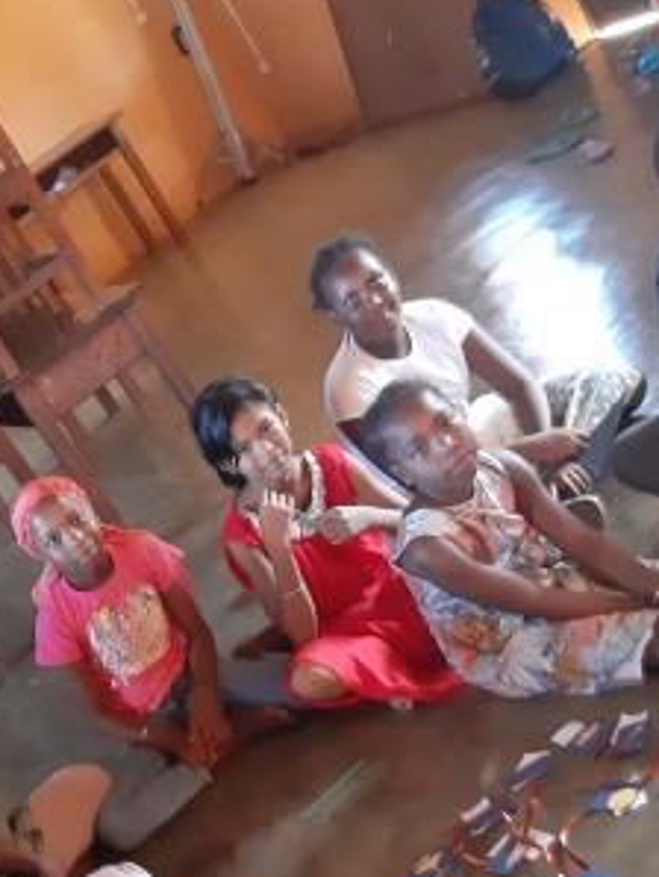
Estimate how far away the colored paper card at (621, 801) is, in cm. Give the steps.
Opposite edges: (587, 809), (648, 791)
Physical size ≈ 12.3 cm
Apparent size = √((648 − 587)² + (809 − 791)²) = 64 px
Focal length ≈ 1530 px
Distance = focal length × physical size / apparent size = 1530 × 12.3 / 64 = 294.0 cm
